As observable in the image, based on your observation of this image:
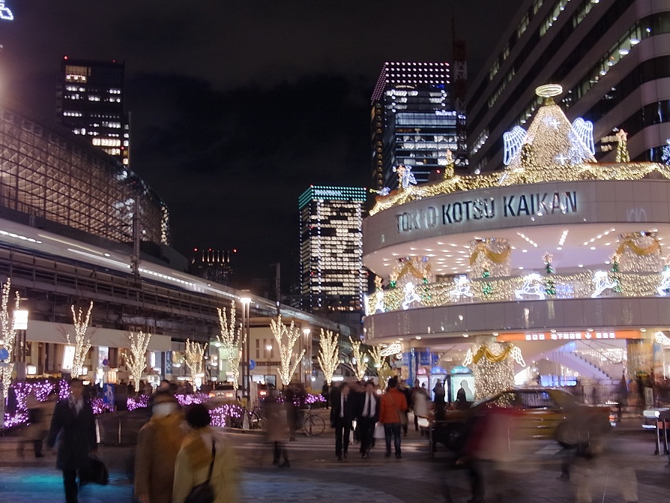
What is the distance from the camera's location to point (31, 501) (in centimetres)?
1167

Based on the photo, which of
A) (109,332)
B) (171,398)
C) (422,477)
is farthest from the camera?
(109,332)

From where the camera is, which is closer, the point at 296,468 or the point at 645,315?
the point at 296,468

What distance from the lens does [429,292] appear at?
113 feet

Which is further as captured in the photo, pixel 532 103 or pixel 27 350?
pixel 532 103

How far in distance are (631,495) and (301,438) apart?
50.4 ft

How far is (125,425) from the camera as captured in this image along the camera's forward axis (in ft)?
37.7

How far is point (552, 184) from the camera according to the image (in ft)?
104

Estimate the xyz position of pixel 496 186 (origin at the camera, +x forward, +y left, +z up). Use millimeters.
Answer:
(32589, -6253, 2525)

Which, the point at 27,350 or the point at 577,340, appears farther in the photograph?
the point at 27,350

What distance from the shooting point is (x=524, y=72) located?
72142 millimetres

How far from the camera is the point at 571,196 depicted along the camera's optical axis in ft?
102

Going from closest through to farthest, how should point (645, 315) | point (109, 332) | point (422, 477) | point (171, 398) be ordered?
point (171, 398), point (422, 477), point (645, 315), point (109, 332)

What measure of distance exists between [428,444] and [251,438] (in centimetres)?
545

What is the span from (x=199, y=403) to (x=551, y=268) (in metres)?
28.2

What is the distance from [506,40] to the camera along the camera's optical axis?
79.3 meters

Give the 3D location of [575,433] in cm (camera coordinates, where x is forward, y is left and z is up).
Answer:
(1122, -320, -243)

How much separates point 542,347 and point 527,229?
541 cm

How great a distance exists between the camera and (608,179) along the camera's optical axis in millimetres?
31298

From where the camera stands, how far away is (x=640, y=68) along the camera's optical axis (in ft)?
168

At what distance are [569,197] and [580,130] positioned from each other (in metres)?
4.92

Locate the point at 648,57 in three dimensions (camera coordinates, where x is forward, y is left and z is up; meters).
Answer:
(50.64, -18.81, 11.64)

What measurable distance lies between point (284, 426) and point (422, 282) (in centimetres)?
2124
